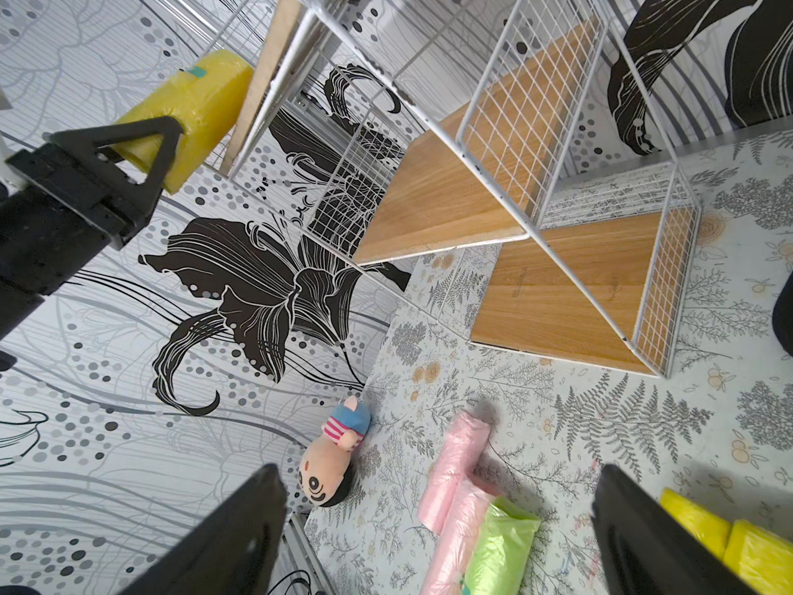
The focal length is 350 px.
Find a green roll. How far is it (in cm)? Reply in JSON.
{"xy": [496, 567], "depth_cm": 34.7}
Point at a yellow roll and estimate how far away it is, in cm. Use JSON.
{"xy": [200, 94], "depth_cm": 31.7}
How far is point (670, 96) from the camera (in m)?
0.434
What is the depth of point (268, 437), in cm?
73.1
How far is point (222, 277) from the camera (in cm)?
67.5
